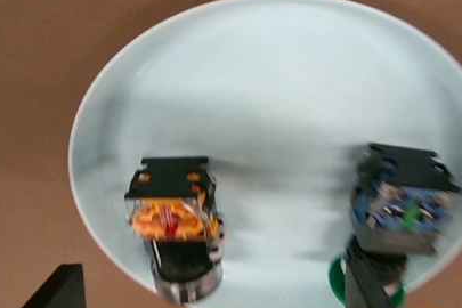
**Question:** Gripper-to-plate at column 274, row 84 alignment offset, please. [inches] Number only. Use signs: + is right and down.
**Answer:** [+0.9, -2.7]

**Question:** From where this photo was taken, how far away is the plate at column 274, row 84 (inches)? Number only.
**Answer:** 7.4

